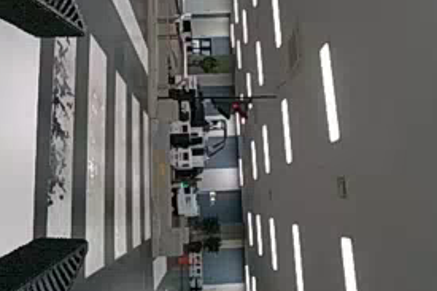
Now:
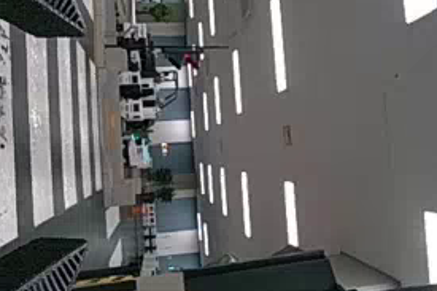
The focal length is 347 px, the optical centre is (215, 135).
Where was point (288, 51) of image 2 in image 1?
[340, 101]
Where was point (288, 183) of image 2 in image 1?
[345, 240]
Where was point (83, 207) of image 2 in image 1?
[132, 257]
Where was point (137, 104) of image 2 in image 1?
[186, 152]
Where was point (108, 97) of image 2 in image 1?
[159, 148]
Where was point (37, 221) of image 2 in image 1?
[88, 272]
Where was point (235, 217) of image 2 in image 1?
[286, 272]
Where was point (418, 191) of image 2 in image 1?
out of view
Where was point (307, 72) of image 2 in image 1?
[362, 122]
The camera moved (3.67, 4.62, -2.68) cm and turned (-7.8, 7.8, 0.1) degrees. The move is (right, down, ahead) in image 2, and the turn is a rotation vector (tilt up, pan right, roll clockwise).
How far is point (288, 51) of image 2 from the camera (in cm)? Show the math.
Match in image 1: (340, 101)
Lens distortion: small
With the camera's turn undone = (340, 101) rotated by (7.8, -7.8, -0.1) degrees = (291, 54)
Disparity in x = 291 - 288 = 3 px, too small to triangulate
Estimated depth: about 420.8 cm
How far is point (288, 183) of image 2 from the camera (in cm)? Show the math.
Match in image 1: (345, 240)
Lens distortion: small
With the camera's turn undone = (345, 240) rotated by (7.8, -7.8, -0.1) degrees = (290, 187)
Disparity in y = 187 - 183 = 4 px, too small to triangulate
Estimated depth: about 437.3 cm
